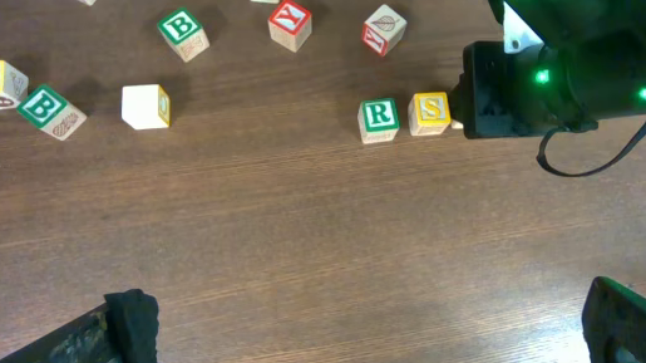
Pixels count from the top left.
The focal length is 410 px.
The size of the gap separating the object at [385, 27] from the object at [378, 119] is 0.058 meters.
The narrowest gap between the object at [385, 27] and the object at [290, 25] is 0.050 meters.
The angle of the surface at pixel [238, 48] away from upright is 90 deg.
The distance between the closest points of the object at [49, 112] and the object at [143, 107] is 0.041 meters.
